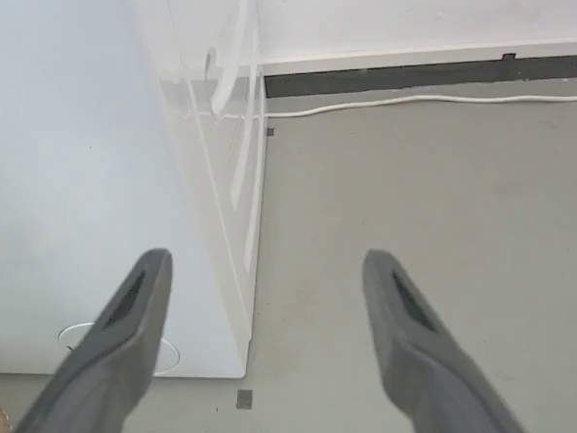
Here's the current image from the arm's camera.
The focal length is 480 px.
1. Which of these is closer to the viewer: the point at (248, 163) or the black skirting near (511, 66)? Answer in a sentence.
The point at (248, 163) and the black skirting near (511, 66) differ in depth, and the closer of them is the point at (248, 163).
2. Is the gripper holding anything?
No, there is nothing between the gripper's fingers.
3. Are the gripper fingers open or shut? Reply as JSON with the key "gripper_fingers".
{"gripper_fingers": "open"}
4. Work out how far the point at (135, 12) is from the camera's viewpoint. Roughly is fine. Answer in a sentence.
The point at (135, 12) has a depth from the camera of 204 mm.
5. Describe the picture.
Two grey gripper fingers reach over a plain grey floor, with a glossy white panel-sided object on the left and a white cable running along the base of a wall.
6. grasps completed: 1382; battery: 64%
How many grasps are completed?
1382 grasps have been completed.
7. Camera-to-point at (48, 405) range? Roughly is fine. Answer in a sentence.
The range from the camera to the point at (48, 405) is 67 mm.
